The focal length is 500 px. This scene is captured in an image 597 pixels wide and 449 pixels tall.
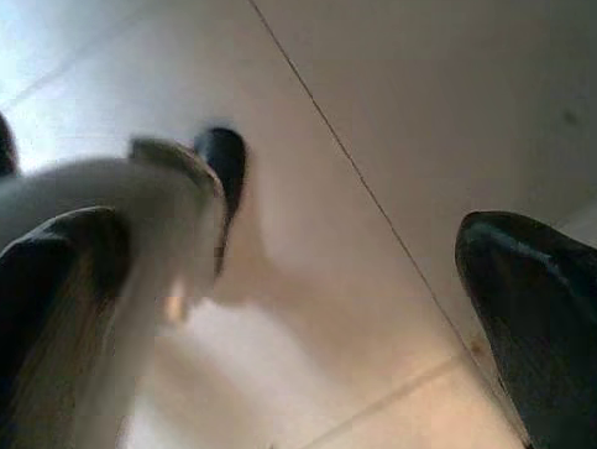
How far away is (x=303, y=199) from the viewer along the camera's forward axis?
0.635 m

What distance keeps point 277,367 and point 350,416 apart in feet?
0.406

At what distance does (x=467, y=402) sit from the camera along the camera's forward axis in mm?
731

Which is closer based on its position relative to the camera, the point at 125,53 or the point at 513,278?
the point at 513,278

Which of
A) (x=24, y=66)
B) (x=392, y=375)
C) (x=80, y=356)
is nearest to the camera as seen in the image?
(x=80, y=356)

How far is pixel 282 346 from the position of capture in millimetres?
686

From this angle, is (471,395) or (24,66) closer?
(24,66)

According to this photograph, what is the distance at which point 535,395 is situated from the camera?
0.081m

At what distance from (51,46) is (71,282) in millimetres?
600

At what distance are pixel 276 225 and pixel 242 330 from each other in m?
0.151

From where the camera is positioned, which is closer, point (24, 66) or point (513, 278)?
point (513, 278)

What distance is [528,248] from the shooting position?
0.258 feet

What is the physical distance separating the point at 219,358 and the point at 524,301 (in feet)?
2.097

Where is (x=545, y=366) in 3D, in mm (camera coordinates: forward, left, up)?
(77, -36, -21)

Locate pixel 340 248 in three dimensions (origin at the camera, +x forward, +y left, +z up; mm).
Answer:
(655, -54, -30)

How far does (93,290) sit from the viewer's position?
0.277ft

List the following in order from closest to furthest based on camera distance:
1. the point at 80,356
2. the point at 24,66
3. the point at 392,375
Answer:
the point at 80,356
the point at 24,66
the point at 392,375

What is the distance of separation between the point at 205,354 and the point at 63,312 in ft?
2.079

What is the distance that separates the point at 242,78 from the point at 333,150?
0.141m

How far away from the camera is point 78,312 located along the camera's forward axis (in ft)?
0.258

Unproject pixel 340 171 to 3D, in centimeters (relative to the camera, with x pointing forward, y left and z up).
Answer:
(63.1, -5.2, 6.7)

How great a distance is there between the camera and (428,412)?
723 mm

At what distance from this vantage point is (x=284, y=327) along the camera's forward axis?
679 millimetres
